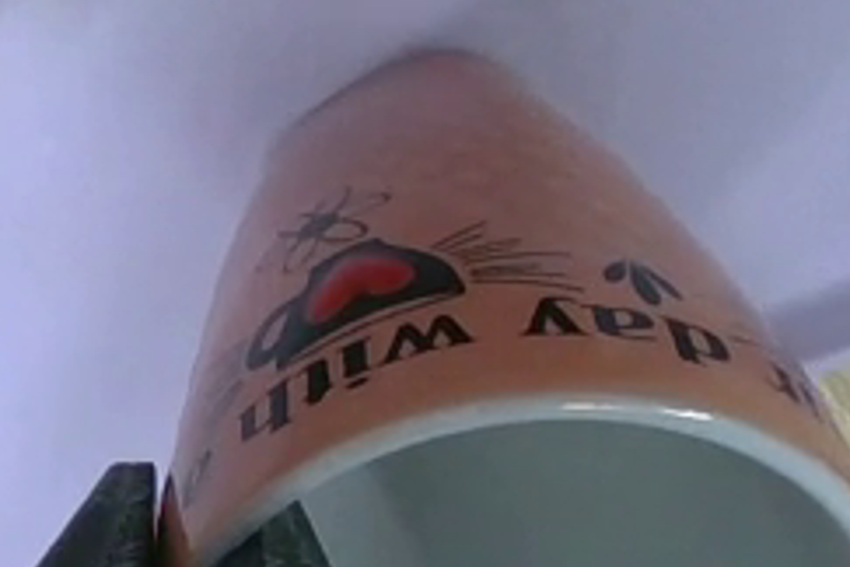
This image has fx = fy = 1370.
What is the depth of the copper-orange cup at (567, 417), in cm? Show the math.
True span ≈ 5.7 cm
Opposite edges: (181, 431), (824, 409)
Span in the image = √((824 − 181)² + (431 − 409)²) = 643 px
Depth = focal length × true span / span in the image = 1370 × 5.7 / 643 = 12.1 cm
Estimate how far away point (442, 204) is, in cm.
13.3
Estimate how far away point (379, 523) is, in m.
0.173
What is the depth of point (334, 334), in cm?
12.0
